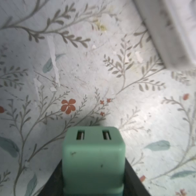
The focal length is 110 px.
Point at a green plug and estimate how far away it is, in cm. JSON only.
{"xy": [93, 159], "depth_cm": 6.7}
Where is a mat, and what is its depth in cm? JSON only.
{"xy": [88, 76], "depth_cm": 10.0}
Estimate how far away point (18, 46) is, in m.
0.096
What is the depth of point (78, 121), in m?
0.103
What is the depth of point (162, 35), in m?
0.086
